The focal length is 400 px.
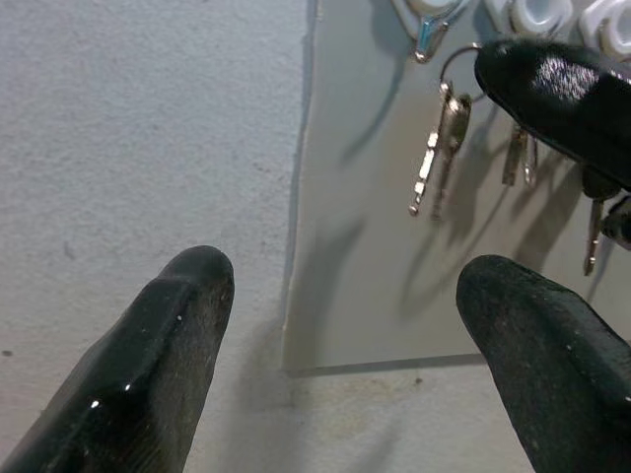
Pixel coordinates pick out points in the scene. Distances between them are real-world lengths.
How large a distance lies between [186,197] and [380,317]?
0.403ft

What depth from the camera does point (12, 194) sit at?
16.0 cm

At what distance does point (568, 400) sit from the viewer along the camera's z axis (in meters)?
0.063

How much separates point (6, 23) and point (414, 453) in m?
0.312

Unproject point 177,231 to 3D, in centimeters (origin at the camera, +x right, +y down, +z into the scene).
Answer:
(-6.5, -0.4, 18.3)

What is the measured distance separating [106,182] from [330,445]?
0.645 feet

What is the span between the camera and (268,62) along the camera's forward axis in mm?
173

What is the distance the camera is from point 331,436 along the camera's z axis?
0.245 meters

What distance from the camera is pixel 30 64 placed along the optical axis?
5.87 inches

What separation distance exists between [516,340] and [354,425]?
19.6 centimetres

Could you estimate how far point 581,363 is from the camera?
6.1 centimetres

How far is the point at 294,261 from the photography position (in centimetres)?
20.3

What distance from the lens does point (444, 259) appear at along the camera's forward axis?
227 mm

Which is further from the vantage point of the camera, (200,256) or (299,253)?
(299,253)

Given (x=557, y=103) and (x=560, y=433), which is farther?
(x=557, y=103)

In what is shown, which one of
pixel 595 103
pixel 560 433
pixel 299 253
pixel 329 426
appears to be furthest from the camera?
pixel 329 426

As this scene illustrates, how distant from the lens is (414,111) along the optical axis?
7.71 inches

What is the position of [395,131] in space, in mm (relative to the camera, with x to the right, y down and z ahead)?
(37, -53, 196)

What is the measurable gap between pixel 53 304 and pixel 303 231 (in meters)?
0.117

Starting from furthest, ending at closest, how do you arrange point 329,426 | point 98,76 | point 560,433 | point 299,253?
point 329,426, point 299,253, point 98,76, point 560,433

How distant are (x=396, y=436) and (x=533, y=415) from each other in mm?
211

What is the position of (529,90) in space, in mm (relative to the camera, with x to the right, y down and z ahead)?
(72, -51, 137)

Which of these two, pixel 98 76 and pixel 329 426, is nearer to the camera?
pixel 98 76
